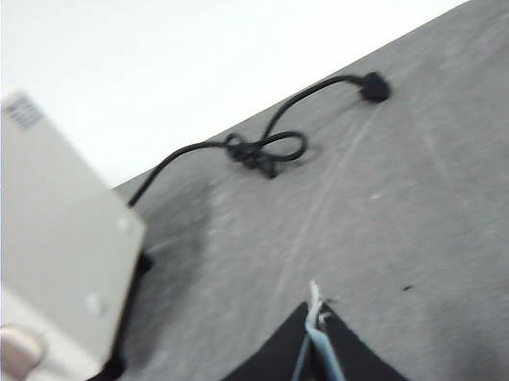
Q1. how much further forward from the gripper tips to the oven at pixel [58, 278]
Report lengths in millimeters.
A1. 158 millimeters more.

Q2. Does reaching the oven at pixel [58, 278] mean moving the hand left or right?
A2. Left, I think.

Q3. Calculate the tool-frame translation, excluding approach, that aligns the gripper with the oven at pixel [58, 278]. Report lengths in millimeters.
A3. The gripper should go 180 millimeters to the left and 71 millimeters down.

